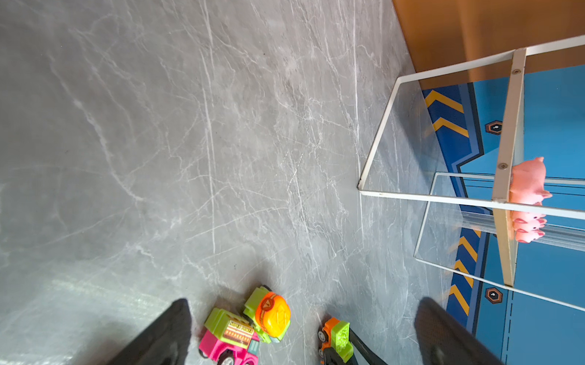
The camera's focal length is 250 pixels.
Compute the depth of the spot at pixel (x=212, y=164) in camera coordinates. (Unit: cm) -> roughly 19.5 cm
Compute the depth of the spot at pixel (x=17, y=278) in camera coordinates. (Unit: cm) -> roughly 13.2 cm
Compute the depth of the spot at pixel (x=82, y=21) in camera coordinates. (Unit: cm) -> roughly 13.6 cm
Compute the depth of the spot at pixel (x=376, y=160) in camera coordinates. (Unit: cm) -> roughly 37.3 cm
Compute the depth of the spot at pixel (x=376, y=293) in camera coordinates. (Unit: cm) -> roughly 40.9 cm
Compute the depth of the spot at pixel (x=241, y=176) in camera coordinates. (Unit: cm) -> roughly 21.3 cm
